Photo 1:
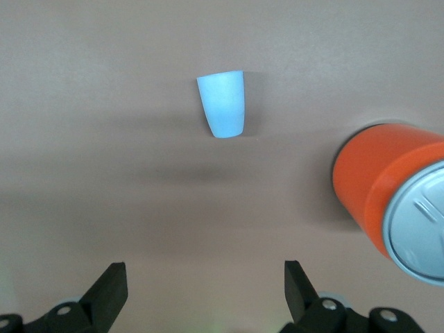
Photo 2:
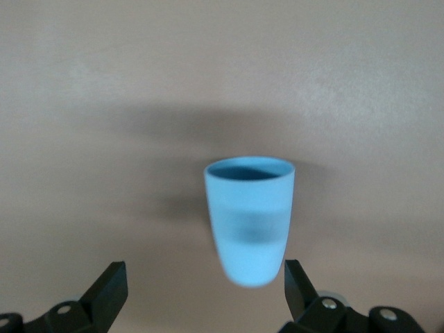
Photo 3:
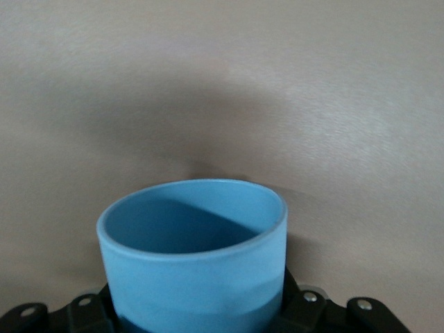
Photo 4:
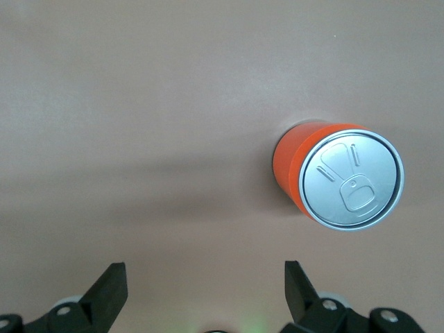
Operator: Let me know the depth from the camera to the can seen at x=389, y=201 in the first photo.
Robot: Approximately 0.313 meters.
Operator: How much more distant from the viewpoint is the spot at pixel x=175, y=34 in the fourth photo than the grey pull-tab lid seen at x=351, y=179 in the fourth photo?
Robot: Approximately 0.159 meters.
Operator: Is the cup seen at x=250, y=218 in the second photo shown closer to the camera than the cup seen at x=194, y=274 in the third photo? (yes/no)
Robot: No.
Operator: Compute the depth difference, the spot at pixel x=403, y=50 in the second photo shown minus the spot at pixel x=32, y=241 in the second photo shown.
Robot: Approximately -0.125 meters.
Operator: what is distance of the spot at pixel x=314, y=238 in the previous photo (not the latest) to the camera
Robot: Approximately 0.150 meters.
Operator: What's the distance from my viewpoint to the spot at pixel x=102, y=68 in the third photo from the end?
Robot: Approximately 0.281 meters.
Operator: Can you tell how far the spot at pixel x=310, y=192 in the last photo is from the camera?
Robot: Approximately 0.428 meters.
